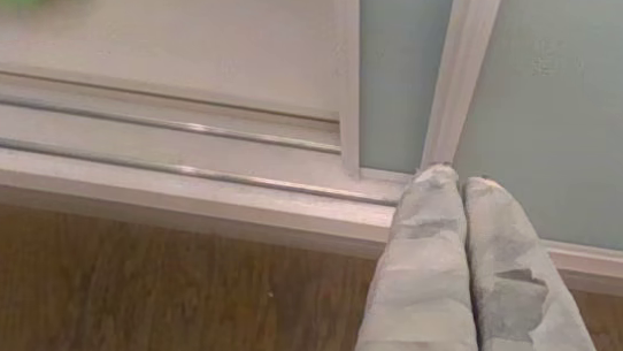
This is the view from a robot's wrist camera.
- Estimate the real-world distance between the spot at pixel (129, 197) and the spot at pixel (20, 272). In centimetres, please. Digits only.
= 14.2
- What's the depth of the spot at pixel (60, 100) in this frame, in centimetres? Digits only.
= 71.9
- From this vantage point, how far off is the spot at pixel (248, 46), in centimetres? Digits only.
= 72.1
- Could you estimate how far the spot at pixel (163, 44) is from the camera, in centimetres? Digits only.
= 72.5
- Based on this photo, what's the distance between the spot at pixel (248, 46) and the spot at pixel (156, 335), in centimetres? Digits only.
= 28.8
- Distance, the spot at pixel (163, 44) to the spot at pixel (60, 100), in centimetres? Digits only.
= 10.9
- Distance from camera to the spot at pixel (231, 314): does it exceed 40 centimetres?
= yep
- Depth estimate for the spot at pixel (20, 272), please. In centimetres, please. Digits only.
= 73.4
